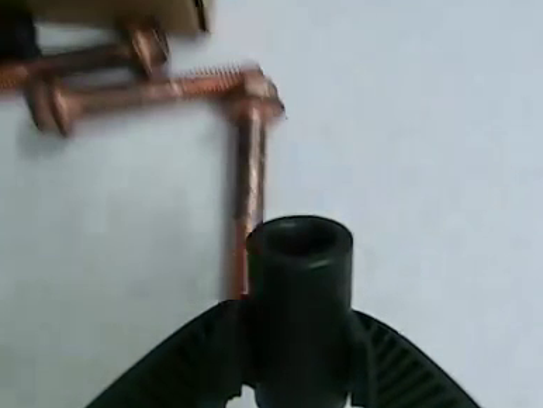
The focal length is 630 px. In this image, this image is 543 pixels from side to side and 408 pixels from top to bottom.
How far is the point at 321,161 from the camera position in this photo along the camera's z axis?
0.213 m

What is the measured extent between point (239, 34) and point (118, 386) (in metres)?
0.159

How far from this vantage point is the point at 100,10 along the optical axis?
22.9 cm

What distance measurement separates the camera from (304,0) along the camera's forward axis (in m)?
0.241

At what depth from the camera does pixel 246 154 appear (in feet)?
0.669

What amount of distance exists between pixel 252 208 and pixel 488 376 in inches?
3.44

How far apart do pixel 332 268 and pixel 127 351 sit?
9.9cm

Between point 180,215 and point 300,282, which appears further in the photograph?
point 180,215

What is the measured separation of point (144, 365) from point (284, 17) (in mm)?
161

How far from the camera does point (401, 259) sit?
0.198 m

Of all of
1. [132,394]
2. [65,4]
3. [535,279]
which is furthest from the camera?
[65,4]

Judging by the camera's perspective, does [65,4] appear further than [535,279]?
Yes

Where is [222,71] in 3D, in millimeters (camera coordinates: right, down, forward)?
(-16, -45, 219)

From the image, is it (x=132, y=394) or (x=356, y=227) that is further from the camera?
(x=356, y=227)

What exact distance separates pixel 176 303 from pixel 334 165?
0.224ft

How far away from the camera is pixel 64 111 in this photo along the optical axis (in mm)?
211

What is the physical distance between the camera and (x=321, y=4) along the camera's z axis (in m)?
0.240

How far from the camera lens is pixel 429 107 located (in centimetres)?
22.0

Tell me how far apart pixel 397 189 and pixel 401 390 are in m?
0.112

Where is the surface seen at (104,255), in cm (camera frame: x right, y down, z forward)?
(-5.2, 1.6, 20.5)

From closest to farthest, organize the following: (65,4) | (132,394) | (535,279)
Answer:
(132,394) → (535,279) → (65,4)

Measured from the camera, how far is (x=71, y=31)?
0.237 metres

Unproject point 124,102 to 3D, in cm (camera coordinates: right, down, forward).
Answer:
(-4.8, -3.3, 21.5)
